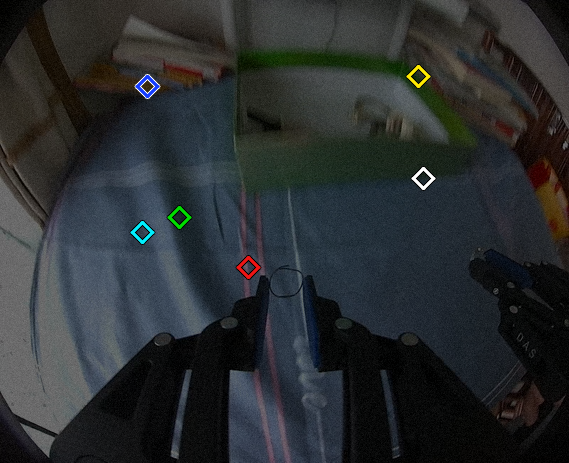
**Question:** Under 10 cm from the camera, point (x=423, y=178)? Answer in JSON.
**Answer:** {"result": false}

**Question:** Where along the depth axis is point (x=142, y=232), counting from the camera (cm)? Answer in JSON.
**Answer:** {"result_cm": 19.4}

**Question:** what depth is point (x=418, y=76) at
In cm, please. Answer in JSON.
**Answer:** {"result_cm": 23.0}

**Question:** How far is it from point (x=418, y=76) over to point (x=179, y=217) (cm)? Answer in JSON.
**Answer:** {"result_cm": 38.3}

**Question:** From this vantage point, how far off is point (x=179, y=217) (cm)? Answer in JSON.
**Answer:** {"result_cm": 20.0}

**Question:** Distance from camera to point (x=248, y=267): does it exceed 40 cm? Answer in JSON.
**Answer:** {"result": false}

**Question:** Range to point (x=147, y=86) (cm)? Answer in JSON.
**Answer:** {"result_cm": 27.7}

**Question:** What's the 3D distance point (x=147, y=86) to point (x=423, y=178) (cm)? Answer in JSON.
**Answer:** {"result_cm": 46.6}

